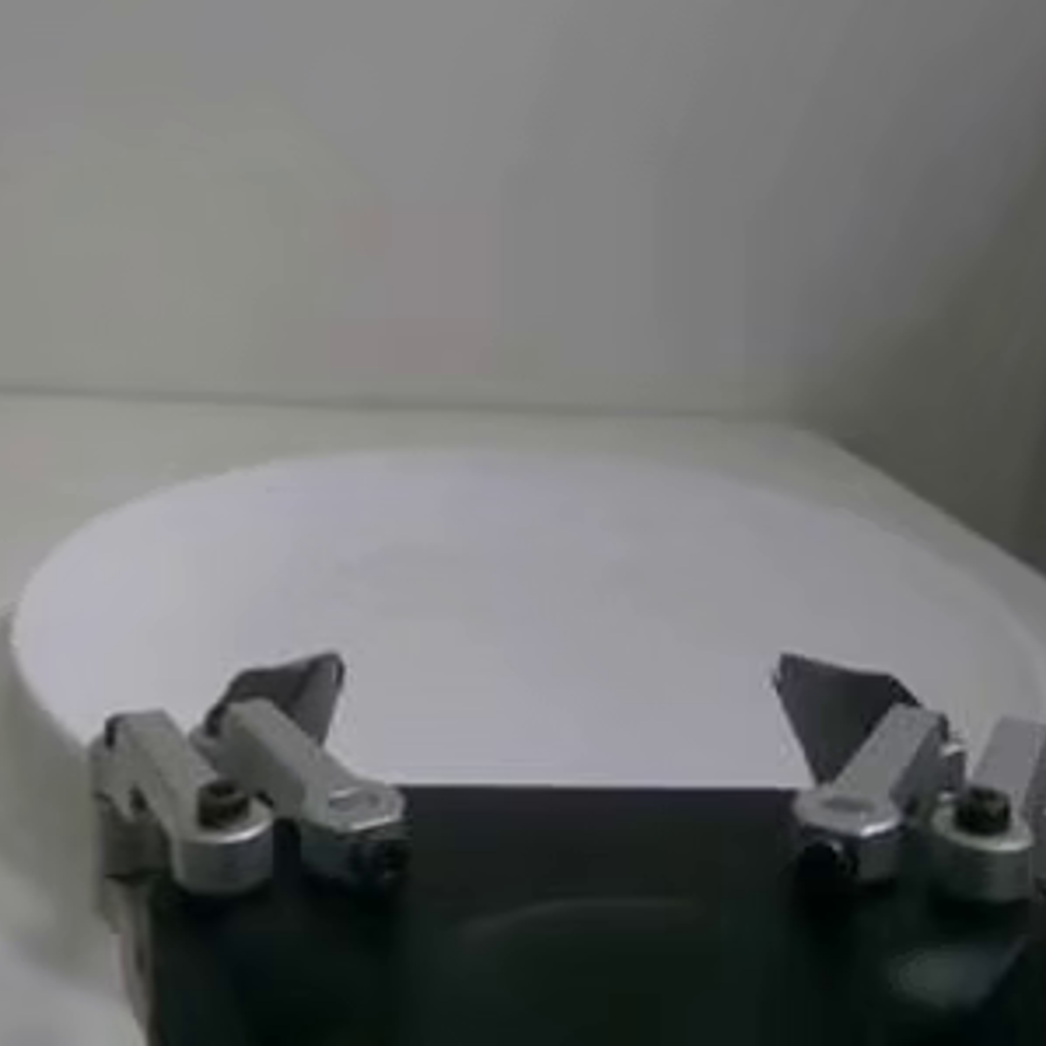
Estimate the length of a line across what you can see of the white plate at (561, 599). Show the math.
Real size: about 30.6 cm
Edge pixels: (19, 610), (1019, 626)
Size in pixels = sqrt((1019 - 19)^2 + (626 - 610)^2) = 1000 px
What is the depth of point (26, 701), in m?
0.281
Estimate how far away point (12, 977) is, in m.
0.230
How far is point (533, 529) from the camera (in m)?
0.480
